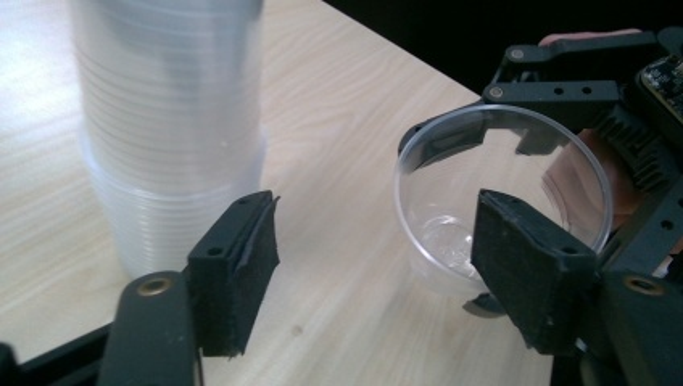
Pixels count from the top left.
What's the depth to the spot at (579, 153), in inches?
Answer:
5.0 inches
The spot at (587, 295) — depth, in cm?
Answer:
6.8 centimeters
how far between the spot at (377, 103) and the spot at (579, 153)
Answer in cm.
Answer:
26.7 centimeters
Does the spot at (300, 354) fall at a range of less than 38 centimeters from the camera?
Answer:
yes
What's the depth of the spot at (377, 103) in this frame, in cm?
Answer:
37.7 centimeters
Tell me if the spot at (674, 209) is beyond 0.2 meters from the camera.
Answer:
no
